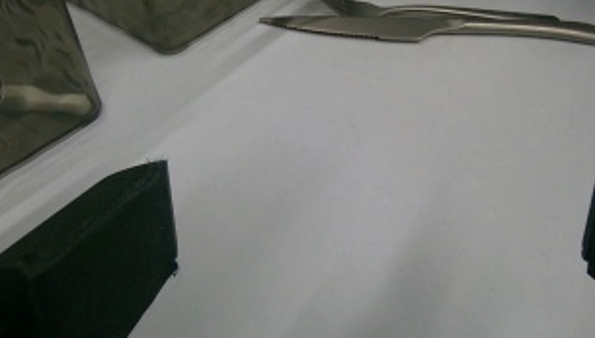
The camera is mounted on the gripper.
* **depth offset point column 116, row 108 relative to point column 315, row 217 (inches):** 1.2
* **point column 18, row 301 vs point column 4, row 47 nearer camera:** point column 18, row 301
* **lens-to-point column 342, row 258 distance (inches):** 6.5
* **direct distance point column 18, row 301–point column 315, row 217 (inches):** 5.0
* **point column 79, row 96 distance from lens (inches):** 7.5
